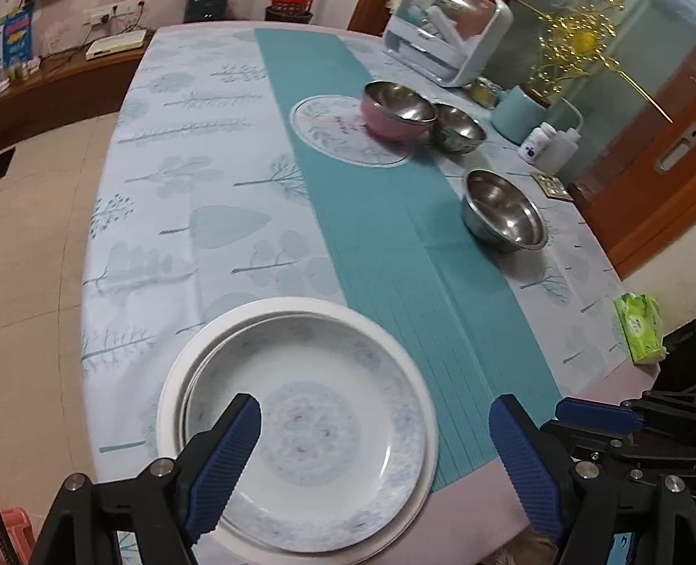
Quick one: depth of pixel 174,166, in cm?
Close to 35.5 cm.
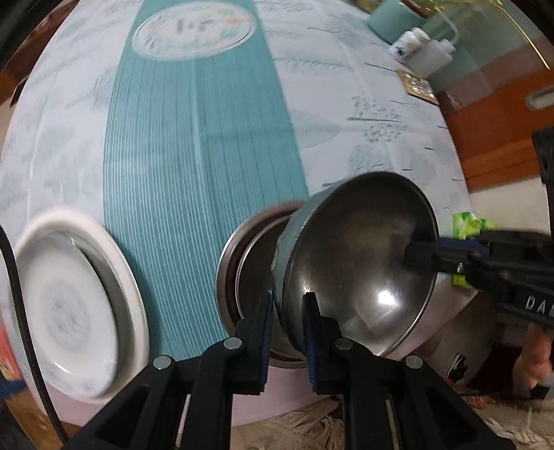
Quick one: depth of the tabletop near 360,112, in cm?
Close to 29.4 cm.
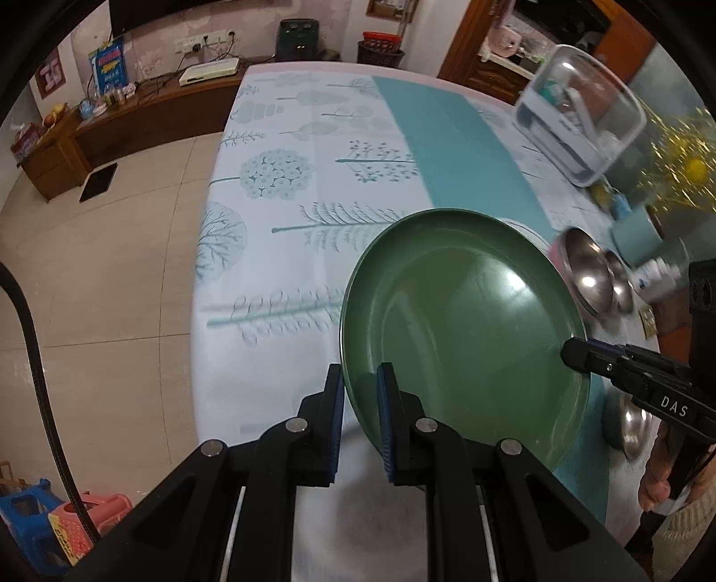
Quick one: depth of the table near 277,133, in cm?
Close to 30.2 cm.
